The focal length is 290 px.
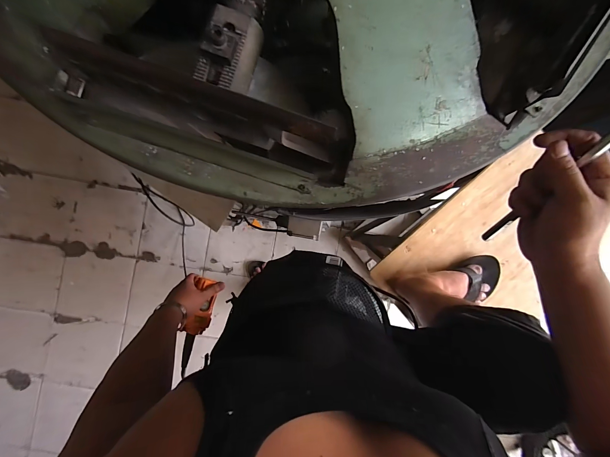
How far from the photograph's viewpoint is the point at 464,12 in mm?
399

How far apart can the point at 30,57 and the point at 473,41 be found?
624mm

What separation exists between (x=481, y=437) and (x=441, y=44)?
1.516ft

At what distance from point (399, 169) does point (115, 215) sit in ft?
4.000

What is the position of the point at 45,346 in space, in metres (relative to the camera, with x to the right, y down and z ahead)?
(-1.073, 0.489, 1.186)

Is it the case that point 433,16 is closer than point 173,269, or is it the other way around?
point 433,16

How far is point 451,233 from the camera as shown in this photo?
0.733 meters

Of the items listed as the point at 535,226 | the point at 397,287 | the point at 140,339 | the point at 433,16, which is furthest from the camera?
the point at 397,287

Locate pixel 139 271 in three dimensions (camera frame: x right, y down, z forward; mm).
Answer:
(-716, 186, 1236)

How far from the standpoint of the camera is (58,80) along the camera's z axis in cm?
40.9

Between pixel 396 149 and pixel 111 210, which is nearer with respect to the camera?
pixel 396 149

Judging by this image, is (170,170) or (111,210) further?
(111,210)

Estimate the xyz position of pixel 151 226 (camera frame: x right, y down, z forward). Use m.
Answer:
(-0.665, -0.007, 1.239)

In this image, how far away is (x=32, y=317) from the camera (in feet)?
3.872

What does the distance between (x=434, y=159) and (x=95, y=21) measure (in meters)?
0.524

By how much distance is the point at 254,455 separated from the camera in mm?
165

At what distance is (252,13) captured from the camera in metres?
0.415

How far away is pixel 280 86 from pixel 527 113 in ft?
1.329

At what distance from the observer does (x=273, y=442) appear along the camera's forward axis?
17.2 centimetres

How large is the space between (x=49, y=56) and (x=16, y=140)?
1.109m

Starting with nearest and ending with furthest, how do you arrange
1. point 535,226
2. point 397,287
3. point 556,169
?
point 556,169 → point 535,226 → point 397,287

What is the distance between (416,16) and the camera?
391mm

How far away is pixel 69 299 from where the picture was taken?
1.196 m
